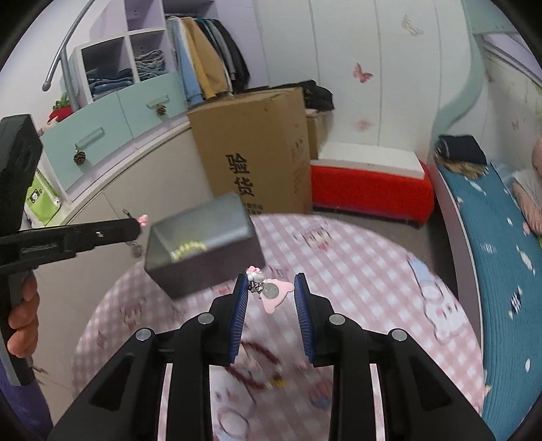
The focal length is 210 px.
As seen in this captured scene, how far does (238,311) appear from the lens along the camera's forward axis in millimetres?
88

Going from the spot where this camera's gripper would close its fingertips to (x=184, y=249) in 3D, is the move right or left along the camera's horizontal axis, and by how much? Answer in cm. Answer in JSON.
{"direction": "left", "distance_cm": 10.2}

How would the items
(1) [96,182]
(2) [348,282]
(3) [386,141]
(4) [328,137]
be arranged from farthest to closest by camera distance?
(4) [328,137]
(3) [386,141]
(1) [96,182]
(2) [348,282]

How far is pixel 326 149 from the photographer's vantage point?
1238mm

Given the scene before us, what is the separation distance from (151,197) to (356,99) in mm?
1274

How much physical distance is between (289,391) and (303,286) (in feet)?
0.442

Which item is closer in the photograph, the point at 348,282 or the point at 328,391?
the point at 328,391

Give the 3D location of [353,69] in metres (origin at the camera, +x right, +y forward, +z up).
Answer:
(0.494, 0.931, 0.959)

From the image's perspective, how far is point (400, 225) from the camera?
117.8 centimetres

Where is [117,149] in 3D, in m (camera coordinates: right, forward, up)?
(-0.631, 0.638, 0.316)

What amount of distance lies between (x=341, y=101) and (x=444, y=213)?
912 mm

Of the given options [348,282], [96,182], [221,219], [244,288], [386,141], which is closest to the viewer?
[244,288]

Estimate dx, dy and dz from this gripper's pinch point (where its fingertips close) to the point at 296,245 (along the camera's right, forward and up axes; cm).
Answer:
(3.4, 16.3, 1.1)

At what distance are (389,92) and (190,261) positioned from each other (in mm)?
1388

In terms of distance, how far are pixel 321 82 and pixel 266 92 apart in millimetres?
554

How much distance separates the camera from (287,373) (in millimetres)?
170

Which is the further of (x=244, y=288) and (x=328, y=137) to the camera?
(x=328, y=137)

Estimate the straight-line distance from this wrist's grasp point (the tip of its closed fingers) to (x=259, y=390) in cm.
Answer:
12.7

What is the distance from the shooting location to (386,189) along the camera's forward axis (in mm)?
1037

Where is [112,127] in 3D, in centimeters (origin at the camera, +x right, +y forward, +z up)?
(-63.3, 58.1, 39.5)

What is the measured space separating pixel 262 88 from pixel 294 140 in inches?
27.26

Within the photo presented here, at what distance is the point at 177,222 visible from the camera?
0.274 m

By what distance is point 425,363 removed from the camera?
46 millimetres

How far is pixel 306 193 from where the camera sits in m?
1.099

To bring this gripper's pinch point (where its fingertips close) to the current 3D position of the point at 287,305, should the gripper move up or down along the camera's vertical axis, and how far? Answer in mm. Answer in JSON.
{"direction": "down", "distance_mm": 53}

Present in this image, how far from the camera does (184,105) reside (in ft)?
2.876

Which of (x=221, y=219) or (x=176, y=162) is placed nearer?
(x=221, y=219)
